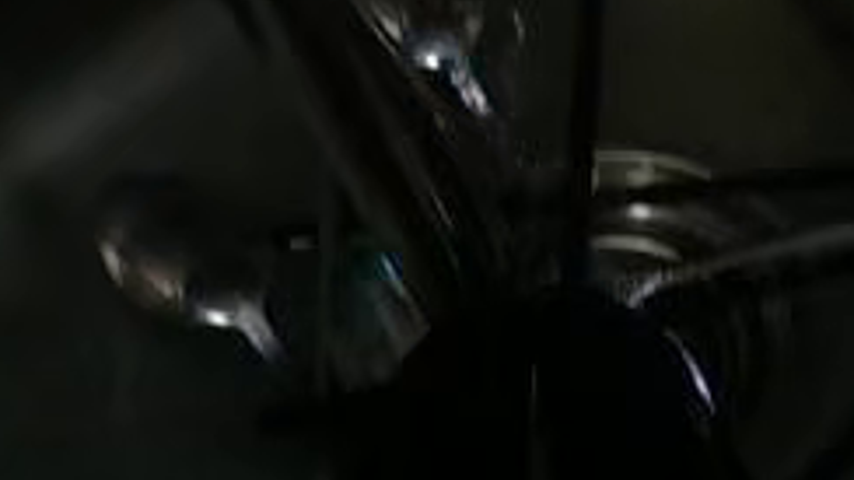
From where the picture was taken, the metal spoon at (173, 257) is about 38cm away.
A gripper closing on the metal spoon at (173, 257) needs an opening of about 3cm.
